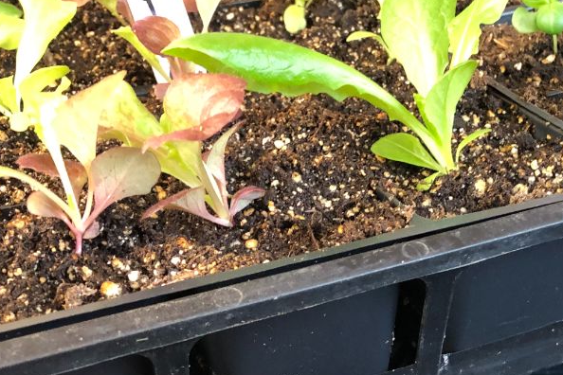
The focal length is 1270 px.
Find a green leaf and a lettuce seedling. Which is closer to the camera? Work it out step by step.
Green leaf: pixel (285, 69), depth ≈ 36.3 cm
Lettuce seedling: pixel (404, 40), depth ≈ 40.2 cm
Comparison: 36.3 < 40.2
Closer to the camera: green leaf
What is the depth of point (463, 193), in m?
0.40
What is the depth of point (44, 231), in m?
0.38
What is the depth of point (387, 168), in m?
0.42
